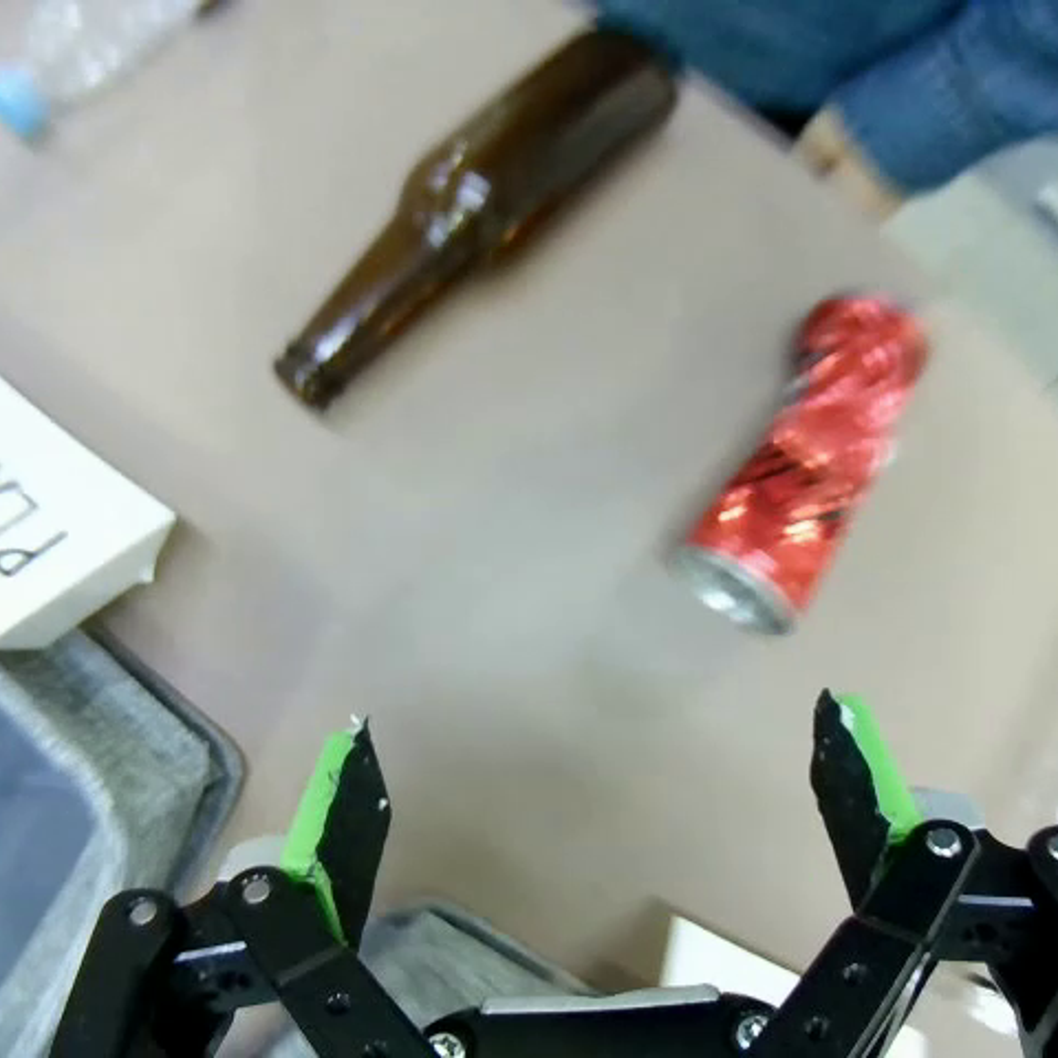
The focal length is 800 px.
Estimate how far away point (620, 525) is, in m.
0.293
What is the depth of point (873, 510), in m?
0.314
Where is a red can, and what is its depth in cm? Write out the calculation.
Pixel: (801, 461)
Endpoints: (765, 436), (866, 491)
Span in the image = sqrt((866 - 765)^2 + (491 - 436)^2) = 115 px
Real span ≈ 4.2 cm
Distance = focal length * real span / span in the image = 800 * 4.2 / 115 = 29.2 cm
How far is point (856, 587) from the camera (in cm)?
30.8
